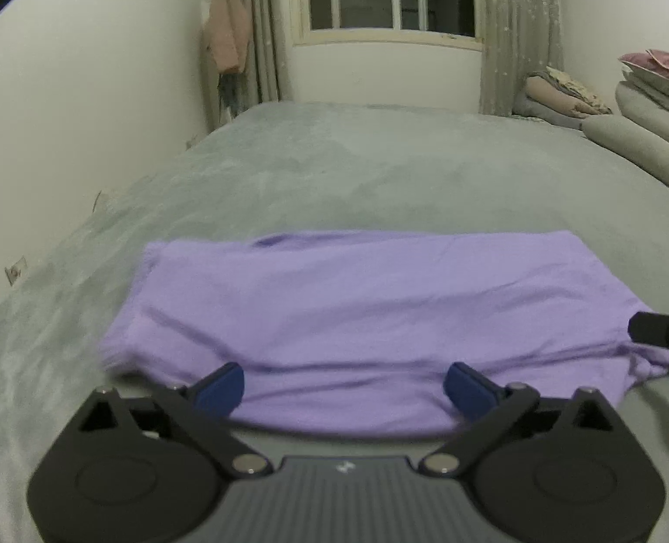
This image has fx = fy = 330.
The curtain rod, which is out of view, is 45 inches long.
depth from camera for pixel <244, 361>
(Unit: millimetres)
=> 152 millimeters
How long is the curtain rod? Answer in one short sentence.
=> The curtain rod is 45 inches long.
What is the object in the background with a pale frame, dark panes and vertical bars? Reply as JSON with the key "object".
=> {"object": "window"}
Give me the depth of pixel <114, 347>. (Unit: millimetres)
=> 140 millimeters
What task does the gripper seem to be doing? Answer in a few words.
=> Folding a piece of cloth
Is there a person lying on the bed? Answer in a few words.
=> No, nobody is there.
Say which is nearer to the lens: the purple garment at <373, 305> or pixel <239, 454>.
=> pixel <239, 454>
